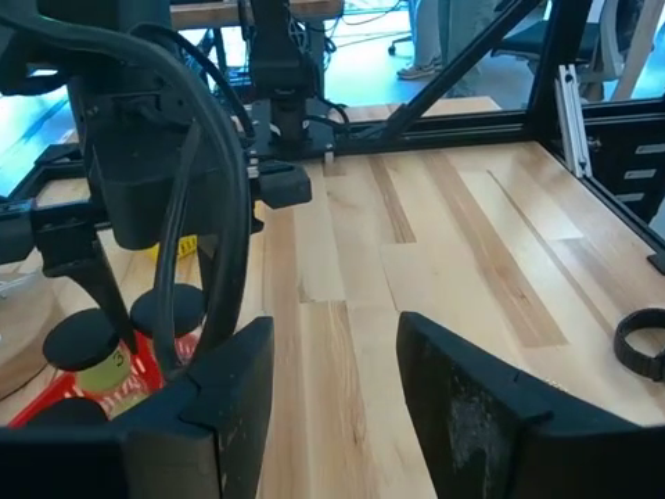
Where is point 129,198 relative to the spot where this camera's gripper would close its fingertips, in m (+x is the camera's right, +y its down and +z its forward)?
(-0.082, -0.040, 0.061)

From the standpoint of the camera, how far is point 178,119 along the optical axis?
21.2 cm

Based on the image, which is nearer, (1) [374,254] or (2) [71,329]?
(2) [71,329]

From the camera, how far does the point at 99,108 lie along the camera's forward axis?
0.657 feet

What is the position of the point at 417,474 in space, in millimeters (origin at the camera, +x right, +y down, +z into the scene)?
(56, 149, 298)

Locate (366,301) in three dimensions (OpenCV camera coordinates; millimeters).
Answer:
(31, 49, 426)

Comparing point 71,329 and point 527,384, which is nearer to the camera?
point 527,384

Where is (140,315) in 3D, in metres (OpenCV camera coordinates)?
(-0.120, 0.041, 0.270)

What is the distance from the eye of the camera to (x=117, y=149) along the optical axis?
19.0 cm

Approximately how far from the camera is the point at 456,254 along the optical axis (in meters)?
0.48

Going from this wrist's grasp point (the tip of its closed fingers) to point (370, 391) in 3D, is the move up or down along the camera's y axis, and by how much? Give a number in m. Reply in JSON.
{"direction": "down", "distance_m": 0.090}

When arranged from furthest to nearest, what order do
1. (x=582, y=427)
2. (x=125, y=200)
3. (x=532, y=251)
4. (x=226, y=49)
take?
(x=226, y=49) > (x=532, y=251) > (x=125, y=200) > (x=582, y=427)

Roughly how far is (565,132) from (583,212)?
5.44 inches

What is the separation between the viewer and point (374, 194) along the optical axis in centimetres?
57.4

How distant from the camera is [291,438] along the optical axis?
318 mm

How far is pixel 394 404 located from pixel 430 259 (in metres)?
0.18

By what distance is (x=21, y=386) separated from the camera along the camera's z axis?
349 millimetres

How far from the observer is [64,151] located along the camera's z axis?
66.1 centimetres

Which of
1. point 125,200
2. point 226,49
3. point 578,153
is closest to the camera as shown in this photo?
point 125,200

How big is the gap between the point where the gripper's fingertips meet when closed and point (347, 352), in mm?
277

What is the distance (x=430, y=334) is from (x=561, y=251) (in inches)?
17.44

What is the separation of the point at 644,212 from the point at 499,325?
20.76 inches

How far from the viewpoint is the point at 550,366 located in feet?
1.20

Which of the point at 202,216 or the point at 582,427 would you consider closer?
the point at 582,427

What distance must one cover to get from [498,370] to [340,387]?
0.951 feet

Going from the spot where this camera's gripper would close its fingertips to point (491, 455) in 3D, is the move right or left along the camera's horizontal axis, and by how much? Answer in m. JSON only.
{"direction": "right", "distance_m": 0.021}

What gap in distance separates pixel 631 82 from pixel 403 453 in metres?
2.31
